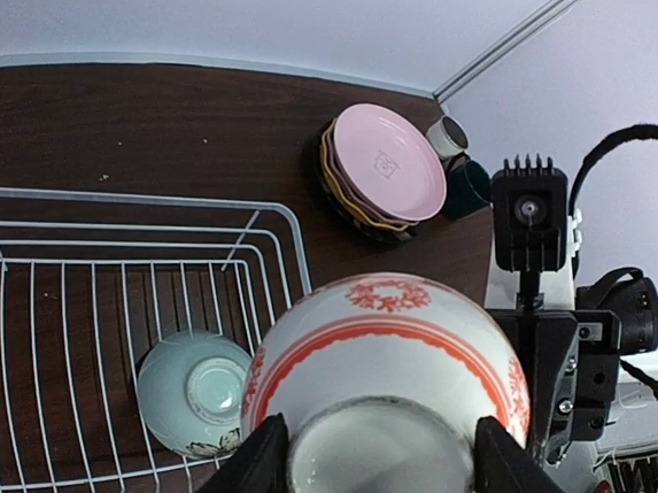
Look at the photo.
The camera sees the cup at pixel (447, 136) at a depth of 67.5 cm.
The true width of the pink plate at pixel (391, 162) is 19.8 cm.
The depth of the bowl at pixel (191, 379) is 25.4 cm.
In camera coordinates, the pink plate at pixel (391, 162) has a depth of 57.7 cm.
